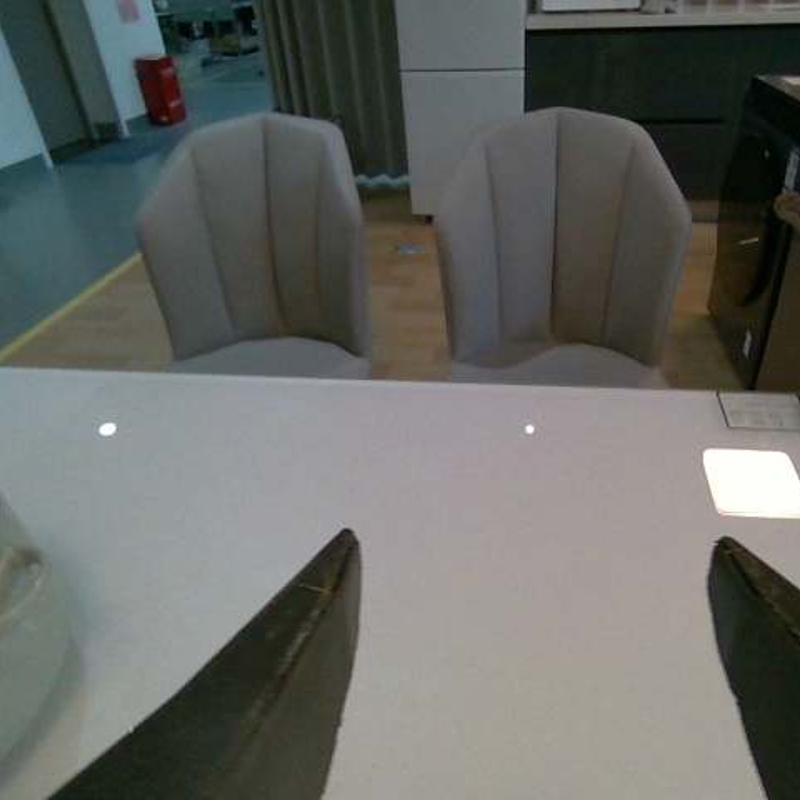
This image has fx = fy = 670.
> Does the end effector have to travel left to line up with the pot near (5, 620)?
Yes
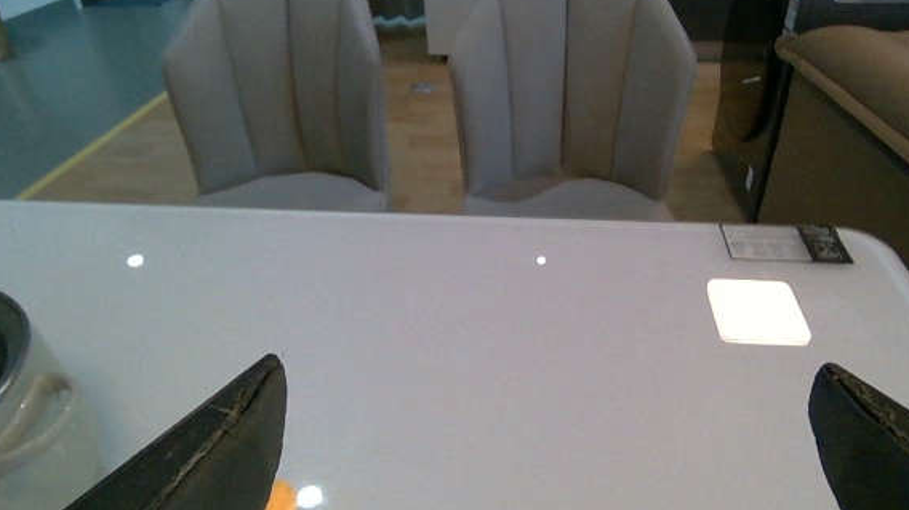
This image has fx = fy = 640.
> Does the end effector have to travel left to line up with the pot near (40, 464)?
Yes
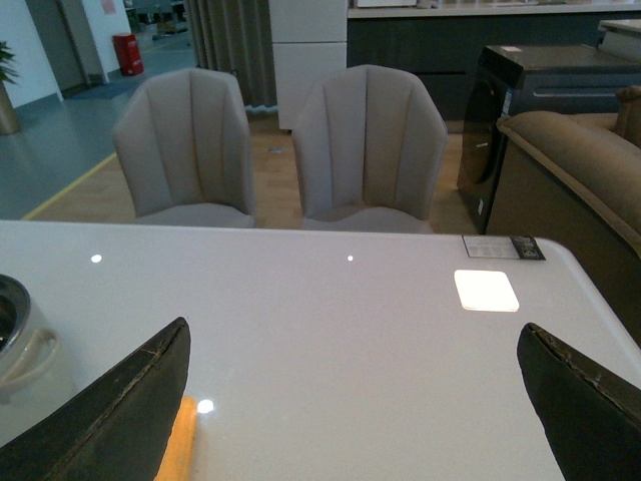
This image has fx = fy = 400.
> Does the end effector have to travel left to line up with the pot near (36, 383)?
Yes
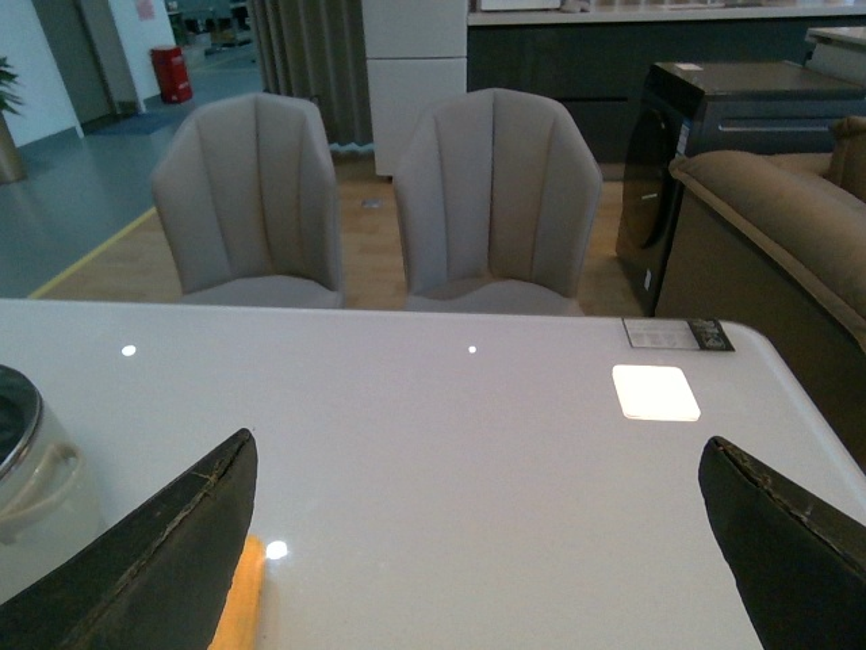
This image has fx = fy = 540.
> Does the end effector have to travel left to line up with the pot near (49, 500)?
Yes
